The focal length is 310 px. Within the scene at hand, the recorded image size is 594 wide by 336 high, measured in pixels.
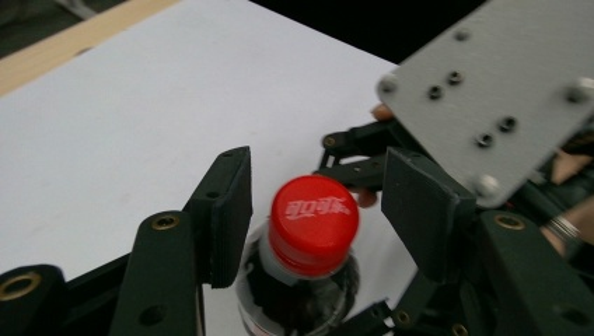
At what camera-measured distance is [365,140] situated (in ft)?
0.561

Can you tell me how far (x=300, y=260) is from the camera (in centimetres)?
10.7

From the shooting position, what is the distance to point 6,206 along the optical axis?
0.278m

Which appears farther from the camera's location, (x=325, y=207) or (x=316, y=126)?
(x=316, y=126)

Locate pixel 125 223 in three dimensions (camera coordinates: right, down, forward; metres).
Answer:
(-0.161, 0.052, 0.284)

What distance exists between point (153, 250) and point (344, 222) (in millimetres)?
65

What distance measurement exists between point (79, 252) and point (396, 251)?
0.295 metres

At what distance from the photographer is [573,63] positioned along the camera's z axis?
0.301ft

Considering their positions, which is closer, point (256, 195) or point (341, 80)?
point (256, 195)

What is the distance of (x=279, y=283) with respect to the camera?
127mm

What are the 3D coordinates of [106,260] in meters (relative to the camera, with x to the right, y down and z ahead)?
(-0.167, 0.082, 0.265)

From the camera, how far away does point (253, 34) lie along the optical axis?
46.7cm

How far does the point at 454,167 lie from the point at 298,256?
0.060m

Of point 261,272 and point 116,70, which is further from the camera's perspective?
point 116,70

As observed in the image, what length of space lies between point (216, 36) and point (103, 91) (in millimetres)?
178

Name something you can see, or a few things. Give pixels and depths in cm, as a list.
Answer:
- red cap (314, 223): 10.6 cm

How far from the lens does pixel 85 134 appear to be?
32.9cm

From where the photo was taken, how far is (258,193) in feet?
1.046
